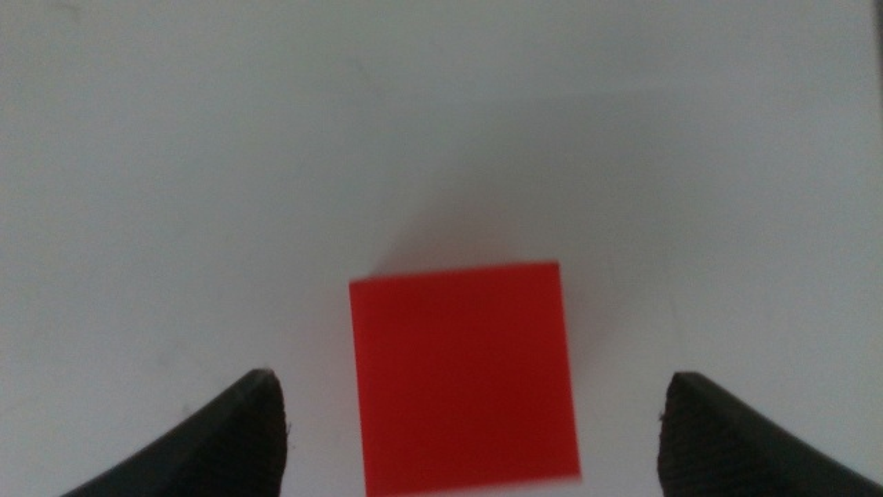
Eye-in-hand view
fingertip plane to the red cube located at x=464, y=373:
19 mm
